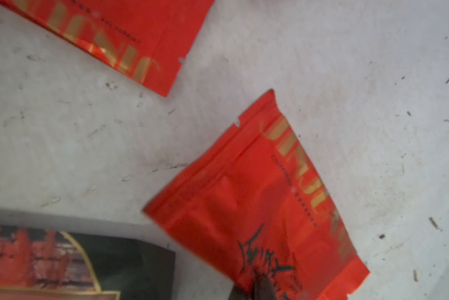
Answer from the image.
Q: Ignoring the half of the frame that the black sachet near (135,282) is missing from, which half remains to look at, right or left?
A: left
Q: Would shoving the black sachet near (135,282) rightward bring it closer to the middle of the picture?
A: yes
